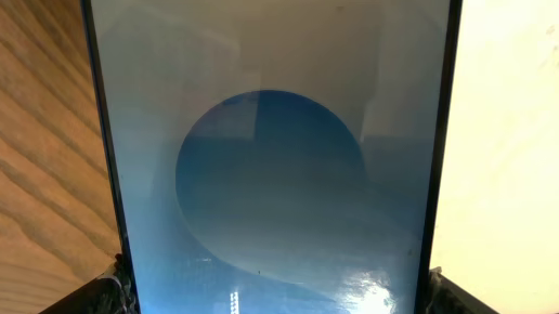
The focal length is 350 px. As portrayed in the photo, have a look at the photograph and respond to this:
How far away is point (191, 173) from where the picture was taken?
0.265 feet

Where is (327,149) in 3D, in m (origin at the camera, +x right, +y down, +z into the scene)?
(0.011, -0.002, 0.078)

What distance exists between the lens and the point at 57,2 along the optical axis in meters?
0.133

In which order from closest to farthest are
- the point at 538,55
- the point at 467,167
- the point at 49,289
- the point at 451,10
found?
the point at 451,10, the point at 49,289, the point at 538,55, the point at 467,167

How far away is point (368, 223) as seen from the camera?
8.2 centimetres

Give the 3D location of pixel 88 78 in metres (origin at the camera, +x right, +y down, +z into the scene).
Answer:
(-0.085, -0.035, 0.157)

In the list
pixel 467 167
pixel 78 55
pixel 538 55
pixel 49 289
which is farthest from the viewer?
pixel 467 167

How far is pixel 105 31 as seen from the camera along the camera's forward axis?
0.237 feet

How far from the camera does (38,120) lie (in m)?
0.149

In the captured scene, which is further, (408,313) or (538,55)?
(538,55)

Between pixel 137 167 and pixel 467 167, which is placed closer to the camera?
pixel 137 167

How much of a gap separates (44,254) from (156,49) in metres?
0.171

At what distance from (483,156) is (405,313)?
39.5 cm

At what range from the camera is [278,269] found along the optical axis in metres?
0.087

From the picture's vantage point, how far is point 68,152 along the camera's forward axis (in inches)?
6.60

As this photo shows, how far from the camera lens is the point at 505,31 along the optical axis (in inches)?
11.38

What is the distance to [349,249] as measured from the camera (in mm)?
85

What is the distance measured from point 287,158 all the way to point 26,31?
4.64 inches

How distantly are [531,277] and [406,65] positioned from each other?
0.641 m

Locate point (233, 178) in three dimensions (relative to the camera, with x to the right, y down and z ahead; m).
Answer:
(-0.011, 0.005, 0.081)

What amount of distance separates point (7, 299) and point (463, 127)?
43.7 cm
